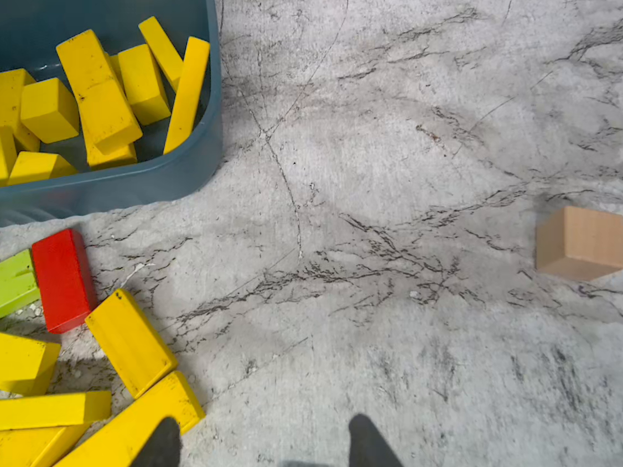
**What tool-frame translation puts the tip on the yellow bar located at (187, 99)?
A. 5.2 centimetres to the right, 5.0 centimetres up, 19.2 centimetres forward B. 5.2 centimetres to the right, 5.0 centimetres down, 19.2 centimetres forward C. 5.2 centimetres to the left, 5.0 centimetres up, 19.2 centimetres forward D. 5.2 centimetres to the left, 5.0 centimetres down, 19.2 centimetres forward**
C

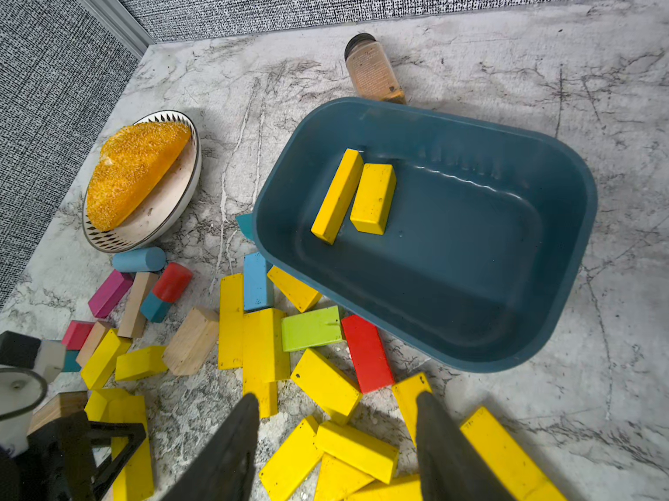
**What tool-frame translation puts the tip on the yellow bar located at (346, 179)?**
0.7 centimetres to the right, 1.2 centimetres up, 22.7 centimetres forward

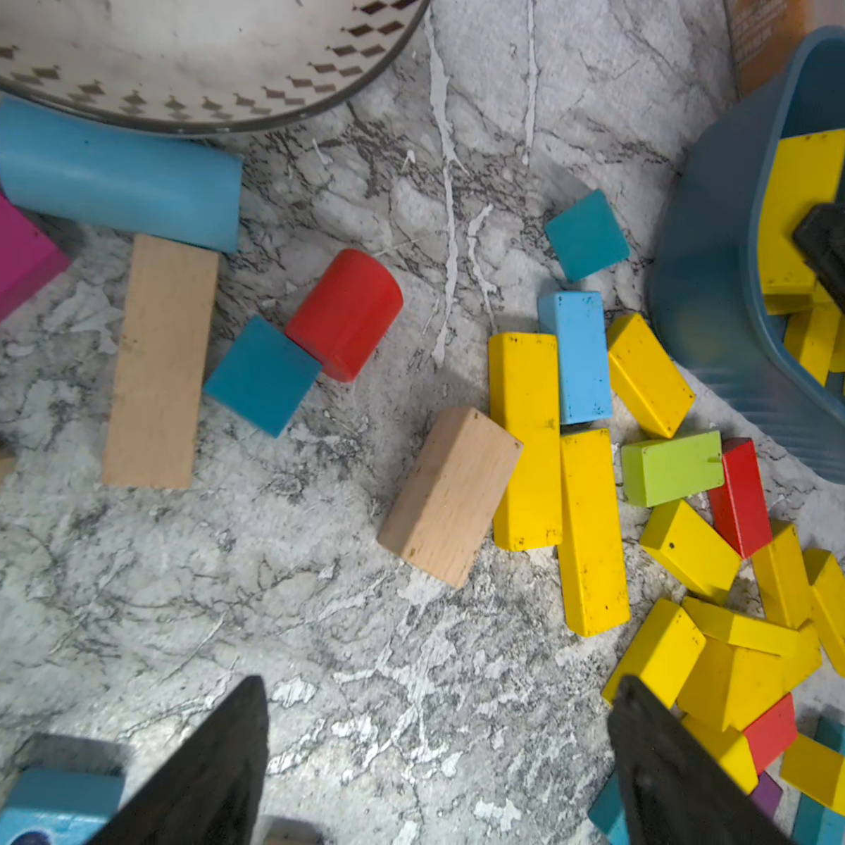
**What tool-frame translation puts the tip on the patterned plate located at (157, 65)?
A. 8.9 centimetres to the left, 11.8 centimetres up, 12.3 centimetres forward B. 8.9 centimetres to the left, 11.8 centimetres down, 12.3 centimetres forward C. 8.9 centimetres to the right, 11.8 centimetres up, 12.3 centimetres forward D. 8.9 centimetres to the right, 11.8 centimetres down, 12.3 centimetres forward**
A

